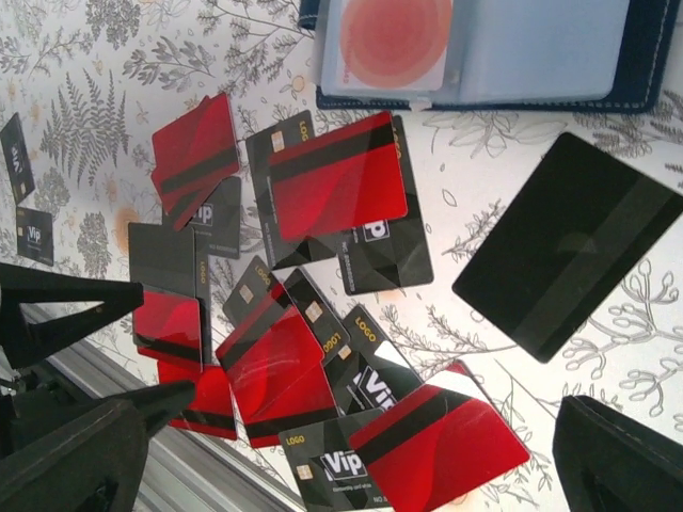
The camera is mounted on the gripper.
Q: Relative to the black LOGO card near (11, 133), is the plain black card near (589, 213) farther from or closer to the camera?
A: closer
B: farther
A: A
Q: In the picture, is the plain black card near (589, 213) further left or further right than the red card near (441, 434)?
A: left
B: right
A: B
Q: Is the plain black card near (589, 213) thinner than 9.5 centimetres in width?
A: Yes
B: No
A: A
Q: Quick one: in the image, is the red card near (441, 434) right of the black LOGO card near (11, 133) or left of it?
A: right
B: left
A: A
Q: Which is true of the black LOGO card near (11, 133) compared with the red card near (441, 434): it is farther from the camera, or it is closer to the camera?
A: closer
B: farther
A: B
